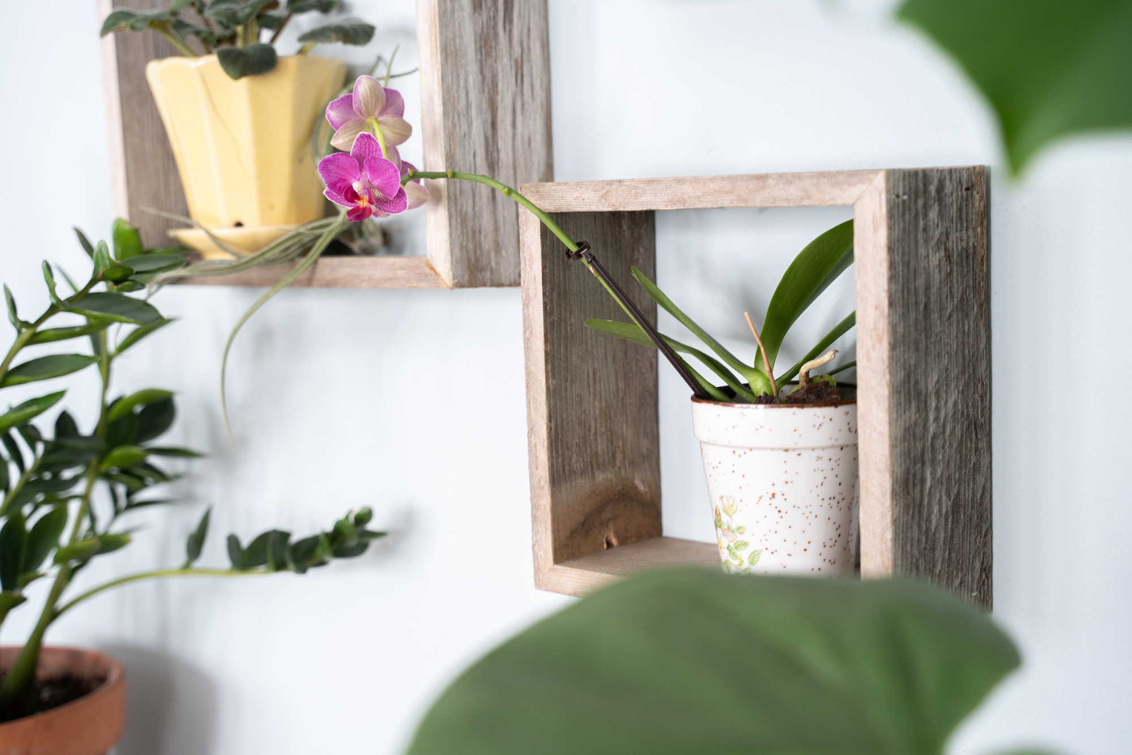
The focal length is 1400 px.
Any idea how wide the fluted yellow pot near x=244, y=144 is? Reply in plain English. Looks like 11.6 centimeters.
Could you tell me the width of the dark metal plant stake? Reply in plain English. 0.5 centimeters or so.
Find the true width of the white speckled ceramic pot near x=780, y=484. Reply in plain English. I'd put it at 9.4 centimeters.
